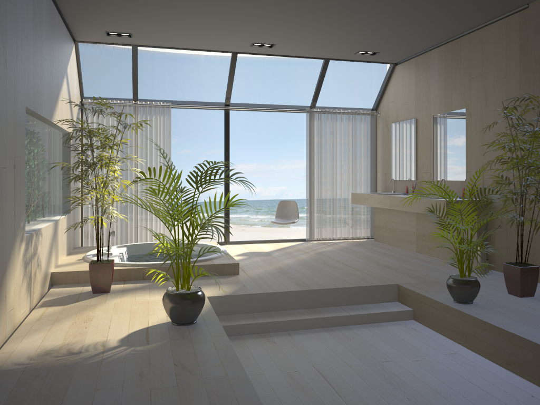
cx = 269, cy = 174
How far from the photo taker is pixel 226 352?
2743 mm

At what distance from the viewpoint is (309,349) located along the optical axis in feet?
11.5

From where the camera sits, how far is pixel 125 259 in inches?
226

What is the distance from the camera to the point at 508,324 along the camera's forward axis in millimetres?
3259

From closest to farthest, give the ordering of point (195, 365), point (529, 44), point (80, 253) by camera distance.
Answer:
point (195, 365), point (529, 44), point (80, 253)

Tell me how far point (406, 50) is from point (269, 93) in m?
11.4

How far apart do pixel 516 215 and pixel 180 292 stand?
2.93 meters

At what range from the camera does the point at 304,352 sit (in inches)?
136

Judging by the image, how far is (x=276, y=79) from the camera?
1762 centimetres

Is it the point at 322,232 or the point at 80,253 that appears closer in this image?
the point at 80,253

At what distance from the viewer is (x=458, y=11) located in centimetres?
487

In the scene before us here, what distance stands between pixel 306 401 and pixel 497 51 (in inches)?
166

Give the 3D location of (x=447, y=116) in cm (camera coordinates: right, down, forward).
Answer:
(225, -74, 591)

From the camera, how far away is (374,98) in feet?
57.5

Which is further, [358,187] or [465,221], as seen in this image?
[358,187]

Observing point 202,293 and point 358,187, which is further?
point 358,187

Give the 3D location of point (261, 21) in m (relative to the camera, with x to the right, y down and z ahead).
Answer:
(-0.09, -1.70, 5.19)

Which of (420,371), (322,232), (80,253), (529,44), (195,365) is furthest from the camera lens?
(322,232)

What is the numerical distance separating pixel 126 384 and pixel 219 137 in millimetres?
15278

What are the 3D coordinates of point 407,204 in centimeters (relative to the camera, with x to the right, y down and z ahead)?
(172, 38, 583)

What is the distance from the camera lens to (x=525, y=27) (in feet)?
15.4

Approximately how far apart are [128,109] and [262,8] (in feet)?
9.10

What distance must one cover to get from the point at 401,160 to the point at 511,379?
4241mm
